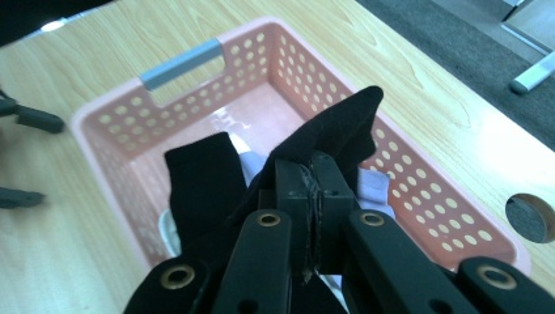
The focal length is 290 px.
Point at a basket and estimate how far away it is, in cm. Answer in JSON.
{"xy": [262, 59], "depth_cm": 31.4}
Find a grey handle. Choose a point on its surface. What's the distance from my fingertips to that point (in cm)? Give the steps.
Where the fingertips would meet: pixel (299, 173), depth ≈ 11.2 cm
Grey handle: pixel (182, 63), depth ≈ 25.9 cm
Ahead = object depth - fingertip depth = 25.9 - 11.2 = 14.7 cm
Right of the fingertips ≈ -9.5 cm
Down from the fingertips ≈ -9.2 cm
Distance = √(ahead² + right² + down²) = √(14.7² + (-9.5)² + (-9.2)²) = 19.8 cm
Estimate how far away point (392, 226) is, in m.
0.068
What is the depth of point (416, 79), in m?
0.351
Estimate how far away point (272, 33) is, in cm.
29.1
